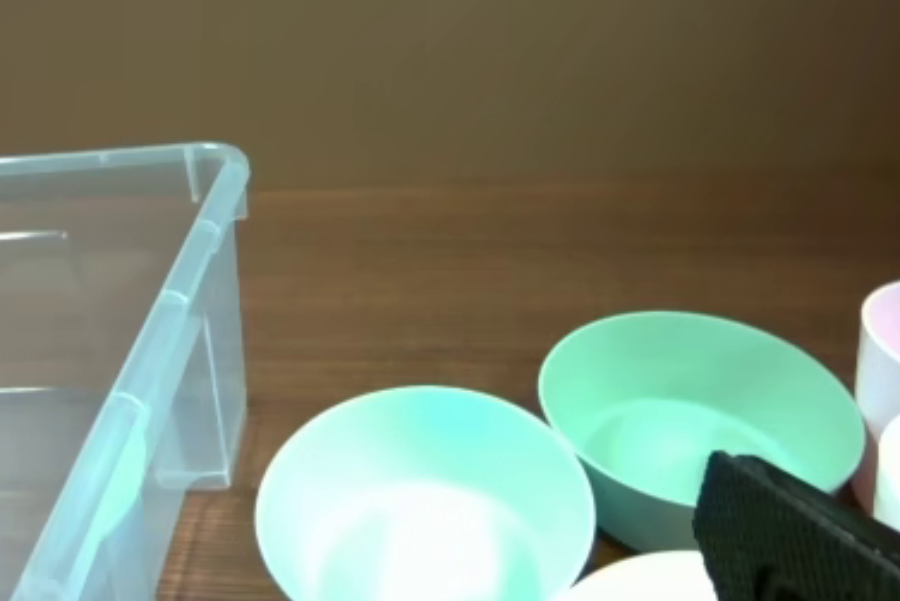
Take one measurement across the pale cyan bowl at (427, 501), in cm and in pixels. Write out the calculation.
Real size ≈ 11.7 cm
Edges: (257, 511), (592, 511)
Size in pixels = 592 - 257 = 335 px
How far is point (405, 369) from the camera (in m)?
0.415
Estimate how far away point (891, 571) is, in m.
0.065
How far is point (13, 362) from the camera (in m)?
0.412
